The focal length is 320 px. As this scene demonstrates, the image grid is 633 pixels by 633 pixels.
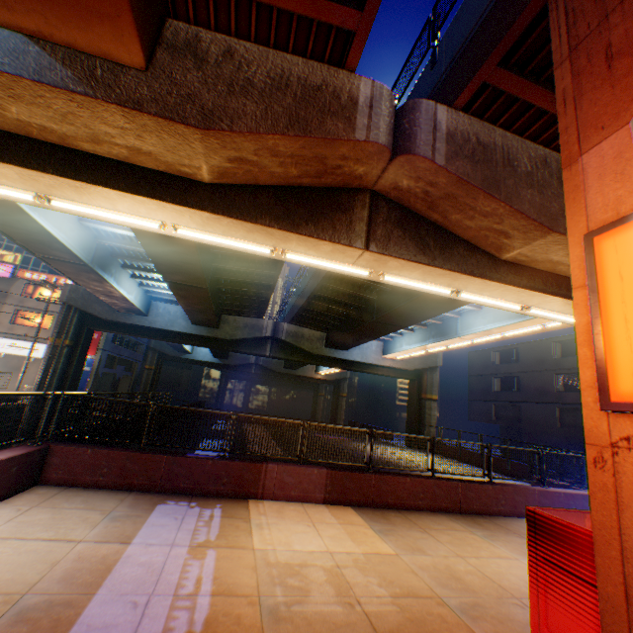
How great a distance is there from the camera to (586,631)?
2787mm

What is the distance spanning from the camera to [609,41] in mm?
3412

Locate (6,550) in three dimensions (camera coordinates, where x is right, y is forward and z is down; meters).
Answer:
(-4.83, 4.93, 3.65)

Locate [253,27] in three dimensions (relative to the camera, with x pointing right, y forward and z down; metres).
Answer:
(-1.15, 5.80, -5.30)

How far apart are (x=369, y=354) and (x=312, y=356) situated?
5182 mm

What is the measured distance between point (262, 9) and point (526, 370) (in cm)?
3614

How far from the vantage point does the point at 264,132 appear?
5.40 meters

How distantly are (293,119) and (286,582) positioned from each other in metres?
7.78

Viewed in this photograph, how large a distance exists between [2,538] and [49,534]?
0.63 meters

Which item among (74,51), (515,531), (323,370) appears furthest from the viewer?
(323,370)

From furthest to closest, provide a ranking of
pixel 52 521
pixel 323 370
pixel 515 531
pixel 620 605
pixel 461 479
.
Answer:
pixel 323 370
pixel 461 479
pixel 515 531
pixel 52 521
pixel 620 605

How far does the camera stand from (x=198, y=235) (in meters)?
7.13

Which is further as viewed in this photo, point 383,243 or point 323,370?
point 323,370

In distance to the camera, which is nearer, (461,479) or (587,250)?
(587,250)

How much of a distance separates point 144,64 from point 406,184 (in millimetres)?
5168

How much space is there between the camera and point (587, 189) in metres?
3.35

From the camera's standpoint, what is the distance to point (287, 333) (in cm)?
2717

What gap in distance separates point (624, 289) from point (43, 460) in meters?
11.4

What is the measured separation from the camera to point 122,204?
6465mm

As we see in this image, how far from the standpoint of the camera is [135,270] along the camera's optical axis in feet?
61.0

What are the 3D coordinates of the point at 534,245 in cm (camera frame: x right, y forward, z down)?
(489, 709, -158)

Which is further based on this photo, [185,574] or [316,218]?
[316,218]

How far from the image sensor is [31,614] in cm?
373
